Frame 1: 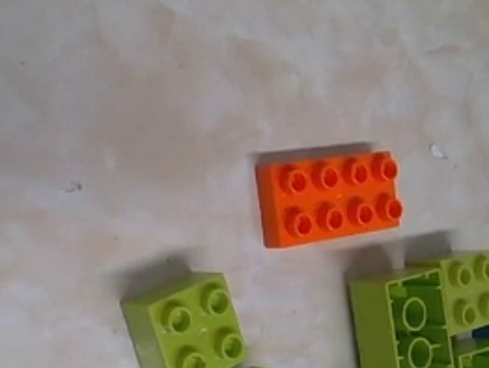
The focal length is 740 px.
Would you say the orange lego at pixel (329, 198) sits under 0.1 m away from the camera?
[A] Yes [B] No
B
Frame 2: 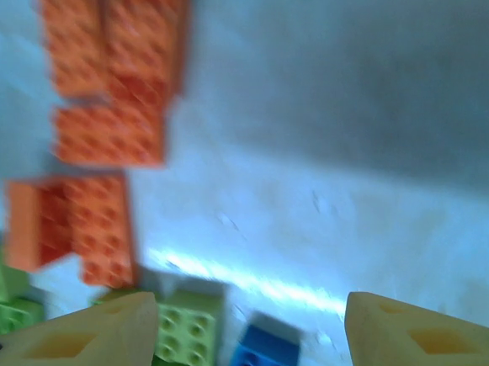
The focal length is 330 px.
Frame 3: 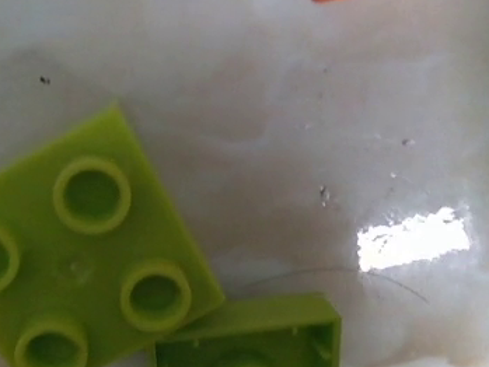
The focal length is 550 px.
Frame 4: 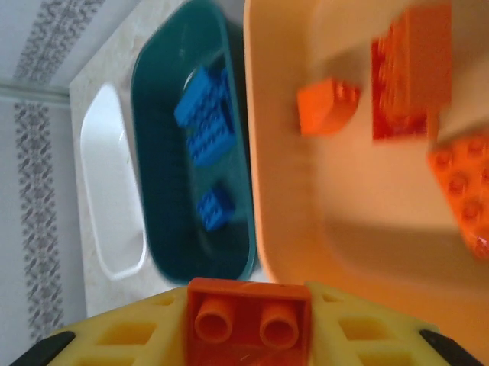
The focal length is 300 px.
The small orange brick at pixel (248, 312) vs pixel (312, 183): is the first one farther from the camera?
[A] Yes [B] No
B
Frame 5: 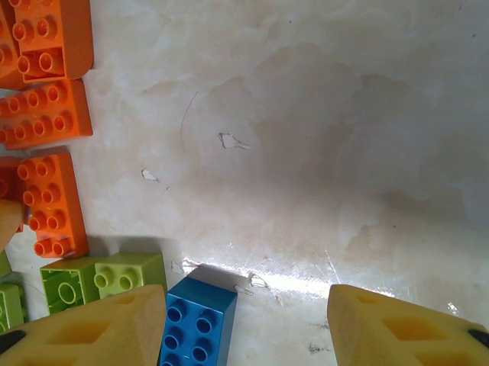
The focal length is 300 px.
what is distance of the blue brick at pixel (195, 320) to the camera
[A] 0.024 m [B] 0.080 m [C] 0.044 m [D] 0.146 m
D
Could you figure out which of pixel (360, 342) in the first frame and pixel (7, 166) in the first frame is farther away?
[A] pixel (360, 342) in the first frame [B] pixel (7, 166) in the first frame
A
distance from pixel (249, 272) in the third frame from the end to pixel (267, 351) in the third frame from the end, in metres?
0.014 m
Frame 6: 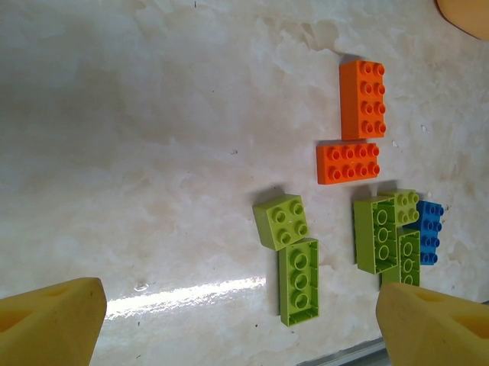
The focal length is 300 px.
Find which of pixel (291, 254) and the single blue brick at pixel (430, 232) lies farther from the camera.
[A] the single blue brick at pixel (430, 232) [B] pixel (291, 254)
A
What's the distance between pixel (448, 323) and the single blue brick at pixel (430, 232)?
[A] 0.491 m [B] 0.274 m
B
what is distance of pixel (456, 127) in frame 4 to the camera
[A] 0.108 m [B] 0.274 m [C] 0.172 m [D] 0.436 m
C
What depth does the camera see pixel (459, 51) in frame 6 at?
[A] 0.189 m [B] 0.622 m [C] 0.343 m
C
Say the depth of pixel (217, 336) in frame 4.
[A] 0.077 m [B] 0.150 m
A
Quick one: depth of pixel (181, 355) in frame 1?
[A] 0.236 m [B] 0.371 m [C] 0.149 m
A
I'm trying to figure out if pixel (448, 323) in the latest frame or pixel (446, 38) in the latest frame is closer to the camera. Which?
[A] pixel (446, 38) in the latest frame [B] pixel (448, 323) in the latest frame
B
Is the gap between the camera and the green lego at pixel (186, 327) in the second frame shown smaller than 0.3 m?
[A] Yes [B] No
A
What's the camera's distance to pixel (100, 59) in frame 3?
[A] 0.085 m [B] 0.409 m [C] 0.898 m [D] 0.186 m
A
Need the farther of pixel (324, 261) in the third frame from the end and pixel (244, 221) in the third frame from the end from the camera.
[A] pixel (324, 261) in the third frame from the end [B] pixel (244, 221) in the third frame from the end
B
